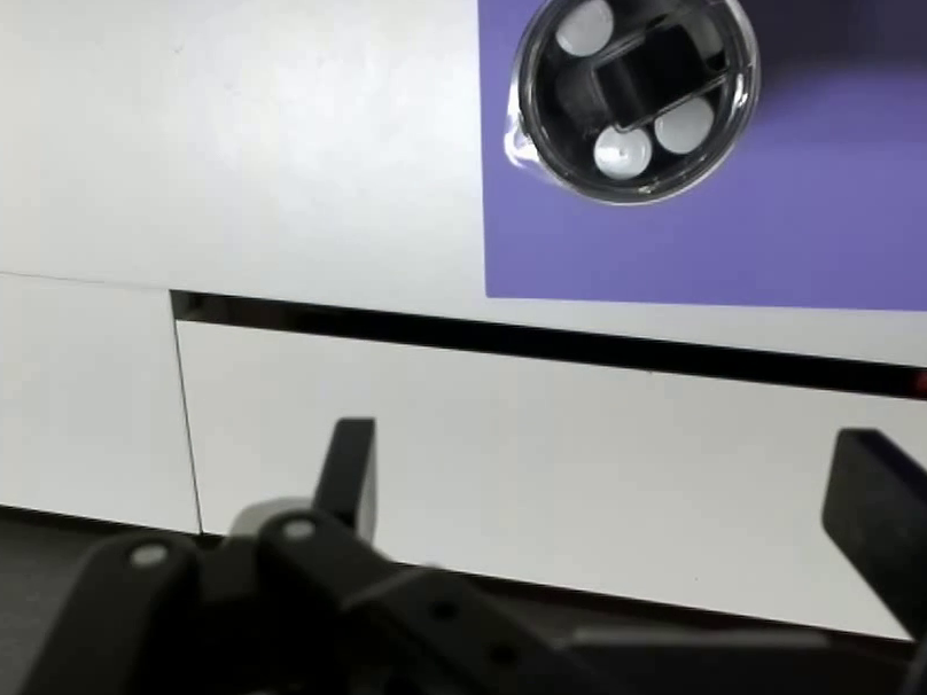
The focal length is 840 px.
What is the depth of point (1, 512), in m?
0.600
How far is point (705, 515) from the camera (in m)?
0.483
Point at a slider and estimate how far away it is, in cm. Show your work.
Location: (649, 73)
Endpoints: (605, 101), (696, 47)
Apparent size = sqrt((696 - 605)**2 + (101 - 47)**2) = 106 px
Actual size ~ 3.5 cm
Distance = focal length * actual size / apparent size = 840 * 3.5 / 106 = 27.7 cm
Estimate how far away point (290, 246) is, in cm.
45.9
